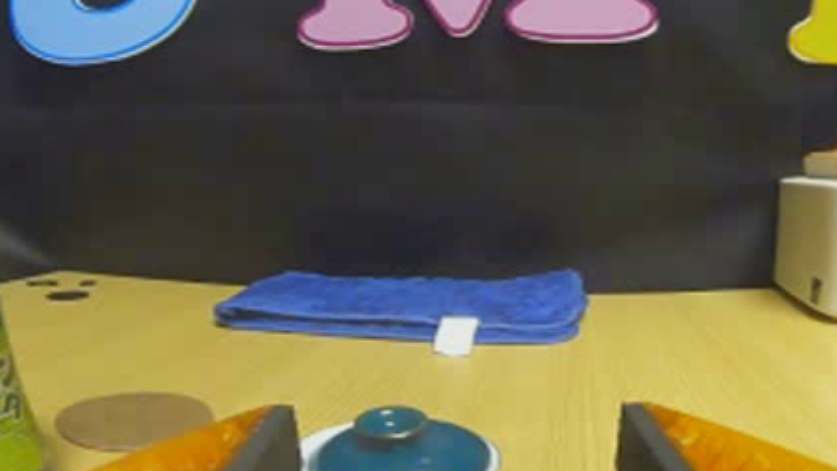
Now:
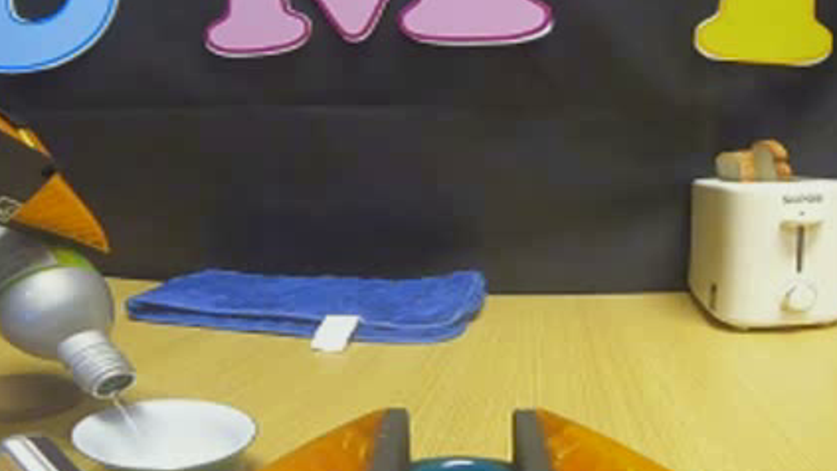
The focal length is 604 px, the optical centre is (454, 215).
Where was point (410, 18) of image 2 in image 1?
[516, 14]
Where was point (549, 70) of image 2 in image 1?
[646, 69]
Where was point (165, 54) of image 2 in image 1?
[249, 46]
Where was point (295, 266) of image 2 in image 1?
[382, 268]
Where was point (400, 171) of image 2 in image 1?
[505, 169]
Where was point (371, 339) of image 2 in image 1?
[493, 341]
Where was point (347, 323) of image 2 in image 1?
[466, 326]
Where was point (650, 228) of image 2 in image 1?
[736, 226]
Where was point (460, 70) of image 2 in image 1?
[556, 68]
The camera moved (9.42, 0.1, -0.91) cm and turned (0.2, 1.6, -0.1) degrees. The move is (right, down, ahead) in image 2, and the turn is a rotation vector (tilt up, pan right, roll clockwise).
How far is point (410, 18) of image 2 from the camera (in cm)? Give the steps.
Match in image 1: (516, 14)
Lens distortion: too large to triangulate
Estimated depth ≈ 58.9 cm
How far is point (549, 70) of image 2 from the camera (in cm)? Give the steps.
Match in image 1: (646, 69)
Lens distortion: too large to triangulate
Estimated depth ≈ 60.1 cm
